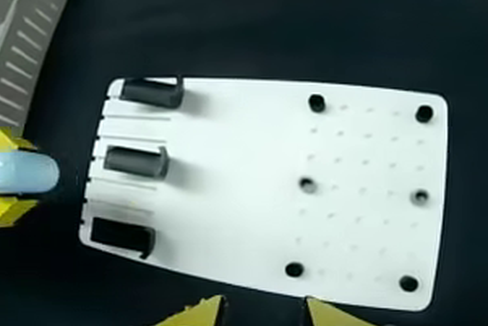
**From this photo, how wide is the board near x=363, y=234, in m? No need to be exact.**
Width-wise, the board near x=363, y=234 comes in at 0.16 m.

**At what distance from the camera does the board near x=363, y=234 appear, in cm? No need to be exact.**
In camera coordinates, the board near x=363, y=234 has a depth of 23 cm.

